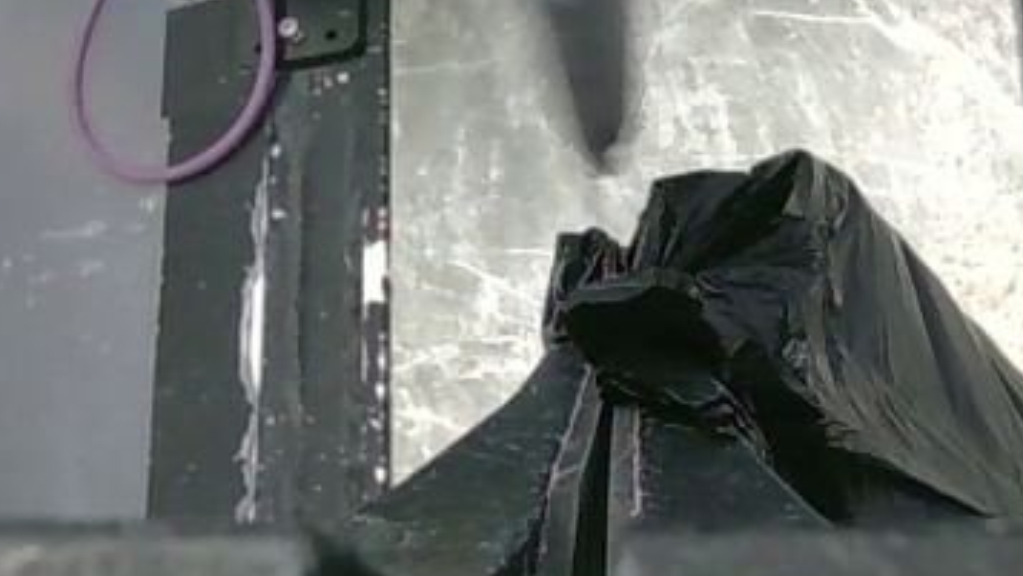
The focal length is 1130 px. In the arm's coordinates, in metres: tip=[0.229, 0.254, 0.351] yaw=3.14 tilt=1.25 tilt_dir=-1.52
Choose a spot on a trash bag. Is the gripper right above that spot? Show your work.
Trash bag: at (766, 310)
Spot straight below the gripper: (809, 535)
Gap right in the picture: about 0.020 m (as if seen from straight overhead; perspective puts the point's pixel left of the landing spot)
Gap up in the picture: about -0.002 m
Picture right, in the arm's axes = (cos(yaw), sin(yaw)) = (cos(3.14), sin(3.14)) = (-1.000, 0.002)
Picture up, in the arm's axes = (-sin(yaw), cos(yaw)) = (-0.002, -1.000)
Move = gap right * picture right + gap up * picture up = 0.020 * (-1.000, 0.002) + (-0.002) * (-0.002, -1.000) = (-0.020, 0.002) m
Target = tip + move = (0.229, 0.254) + (-0.020, 0.002) = (0.209, 0.256) m
Distance to move = sqrt((-0.020)^2 + 0.002^2) = 0.02010 m
Lined up (within 0.02 m)? 0.02010 >= 0.02, so no
